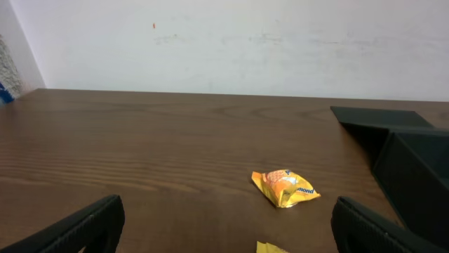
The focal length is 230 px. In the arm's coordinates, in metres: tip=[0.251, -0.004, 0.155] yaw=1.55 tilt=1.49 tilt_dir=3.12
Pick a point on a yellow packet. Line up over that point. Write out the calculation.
Yellow packet: pixel (285, 188)
Where the gripper would land: below the image
Gap right in the image ≈ 0.077 m
Gap up in the image ≈ 0.141 m
Image right, in the arm's axes = (cos(yaw), sin(yaw)) = (cos(1.55), sin(1.55)) = (0.021, 1.000)
Image up, in the arm's axes = (-sin(yaw), cos(yaw)) = (-1.000, 0.021)
Move = gap right × image right + gap up × image up = 0.077 × (0.021, 1.000) + 0.141 × (-1.000, 0.021) = (-0.139, 0.080) m
Goal = tip + move = (0.251, -0.004) + (-0.139, 0.080) = (0.112, 0.076) m
Distance to move = √((-0.139)² + 0.080²) = 0.160 m
Lined up before the move (within 0.02 m)? 0.160 ≥ 0.02, so no
